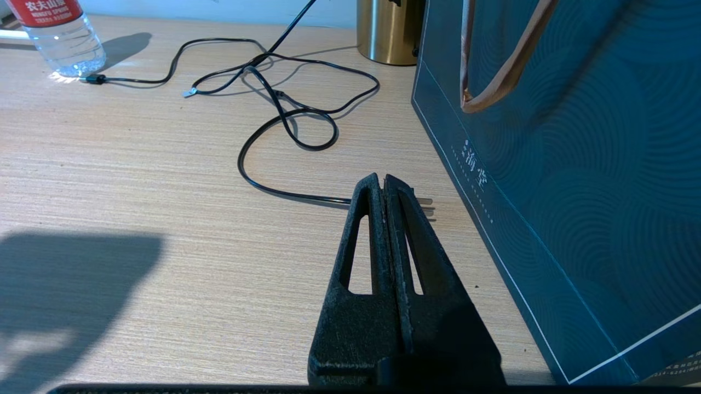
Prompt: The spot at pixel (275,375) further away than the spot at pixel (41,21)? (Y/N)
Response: N

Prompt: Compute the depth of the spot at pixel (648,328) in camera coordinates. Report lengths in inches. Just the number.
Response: 5.4

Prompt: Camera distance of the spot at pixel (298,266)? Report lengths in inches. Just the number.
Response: 9.7

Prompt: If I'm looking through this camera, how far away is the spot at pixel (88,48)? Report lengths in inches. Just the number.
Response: 16.7

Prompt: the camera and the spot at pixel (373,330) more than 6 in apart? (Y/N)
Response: N

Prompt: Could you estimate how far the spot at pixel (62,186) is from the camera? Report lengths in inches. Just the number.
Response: 11.8

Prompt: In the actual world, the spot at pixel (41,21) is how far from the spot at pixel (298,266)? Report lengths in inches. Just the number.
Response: 15.9

